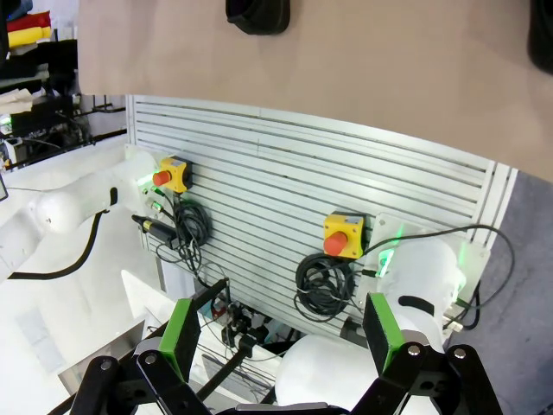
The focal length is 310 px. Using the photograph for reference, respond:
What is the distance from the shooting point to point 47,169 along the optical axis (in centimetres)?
94.0

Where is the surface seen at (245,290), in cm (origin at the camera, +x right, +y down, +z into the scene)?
(-8.9, 22.5, 91.1)

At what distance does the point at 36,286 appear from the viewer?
52.93 inches

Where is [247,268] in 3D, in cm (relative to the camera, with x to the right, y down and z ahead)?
(-8.0, 15.1, 87.3)

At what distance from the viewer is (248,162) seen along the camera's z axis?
2.401 feet

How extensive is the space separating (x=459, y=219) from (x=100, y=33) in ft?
3.130

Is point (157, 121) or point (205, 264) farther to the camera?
point (205, 264)

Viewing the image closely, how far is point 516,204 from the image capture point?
1.027m

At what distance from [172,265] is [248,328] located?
38.8cm

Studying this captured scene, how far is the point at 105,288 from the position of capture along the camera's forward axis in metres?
1.774

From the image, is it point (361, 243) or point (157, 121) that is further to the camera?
point (157, 121)

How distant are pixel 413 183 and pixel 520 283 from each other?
1.096 m

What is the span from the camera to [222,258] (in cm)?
91.4

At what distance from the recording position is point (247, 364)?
0.872m

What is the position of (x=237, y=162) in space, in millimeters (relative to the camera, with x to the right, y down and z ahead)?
(-94, -127, 751)

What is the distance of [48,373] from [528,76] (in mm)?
2616

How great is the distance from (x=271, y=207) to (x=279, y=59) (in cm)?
37.4

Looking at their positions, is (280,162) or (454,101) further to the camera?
(280,162)

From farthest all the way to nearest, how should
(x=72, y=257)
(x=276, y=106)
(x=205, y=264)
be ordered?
(x=72, y=257), (x=205, y=264), (x=276, y=106)

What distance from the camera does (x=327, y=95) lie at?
0.435m

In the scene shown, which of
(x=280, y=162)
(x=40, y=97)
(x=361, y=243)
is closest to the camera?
(x=361, y=243)

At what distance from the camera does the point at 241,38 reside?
18.31 inches

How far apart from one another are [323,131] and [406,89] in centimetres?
24.5
